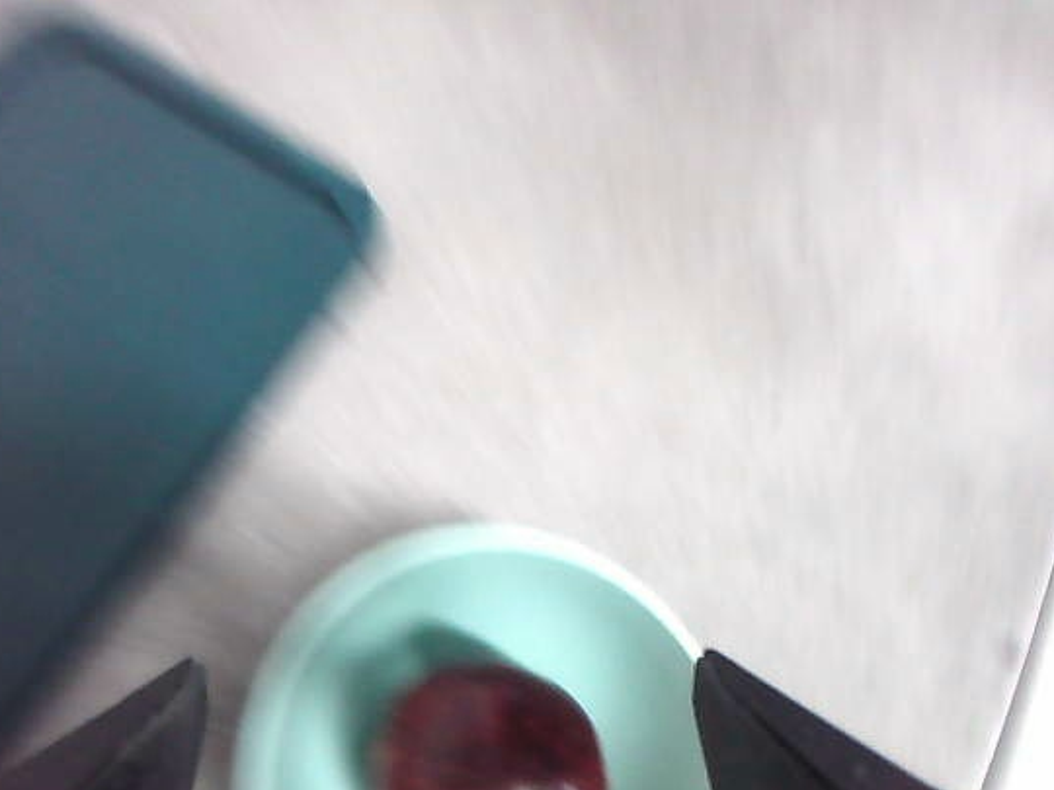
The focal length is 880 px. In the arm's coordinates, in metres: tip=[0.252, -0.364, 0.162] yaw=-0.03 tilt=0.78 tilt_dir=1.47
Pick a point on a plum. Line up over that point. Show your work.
Plum: at (494, 783)
Spot straight below the gripper: (434, 753)
Gap right in the image ≈ 0.013 m
Gap up in the image ≈ -0.007 m
Image right, in the arm's axes = (cos(yaw), sin(yaw)) = (cos(-0.03), sin(-0.03)) = (1.000, -0.030)
Image up, in the arm's axes = (-sin(yaw), cos(yaw)) = (0.030, 1.000)
Move = gap right * image right + gap up * image up = 0.013 * (1.000, -0.030) + (-0.007) * (0.030, 1.000) = (0.013, -0.007) m
Target = tip + move = (0.252, -0.364) + (0.013, -0.007) = (0.265, -0.371) m
Distance to move = sqrt(0.013^2 + (-0.007)^2) = 0.015 m
Lined up before the move (within 0.02 m)? 0.015 < 0.02, so yes
